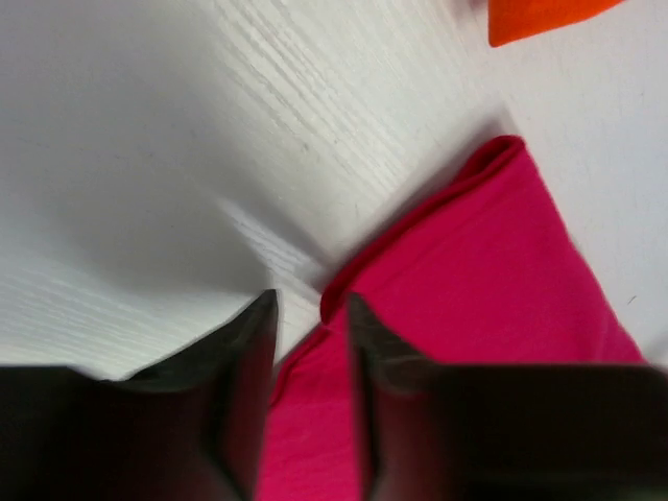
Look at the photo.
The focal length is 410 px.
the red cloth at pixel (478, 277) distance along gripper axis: 0.04m
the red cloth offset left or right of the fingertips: 0.08m right
